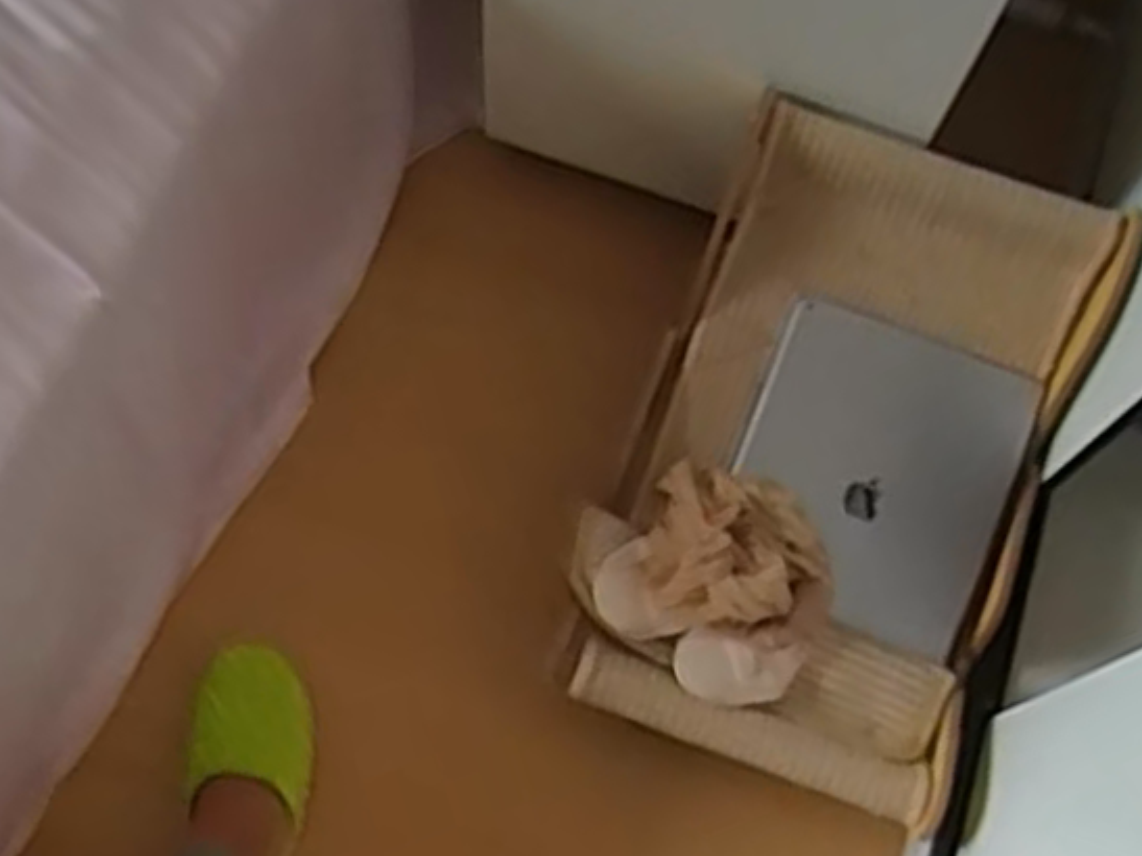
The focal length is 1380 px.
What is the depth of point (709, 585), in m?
1.079
